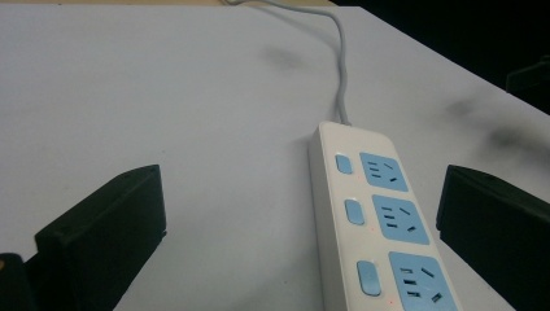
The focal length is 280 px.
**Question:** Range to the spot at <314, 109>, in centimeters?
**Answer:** 30.5 cm

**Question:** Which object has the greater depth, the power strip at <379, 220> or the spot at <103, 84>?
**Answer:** the spot at <103, 84>

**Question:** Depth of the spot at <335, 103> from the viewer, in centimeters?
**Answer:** 32.6 cm

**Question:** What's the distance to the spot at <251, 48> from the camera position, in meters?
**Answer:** 0.364 m

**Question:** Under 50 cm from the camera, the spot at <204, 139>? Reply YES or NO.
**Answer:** YES

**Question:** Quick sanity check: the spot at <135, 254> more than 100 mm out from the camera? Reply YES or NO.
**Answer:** NO

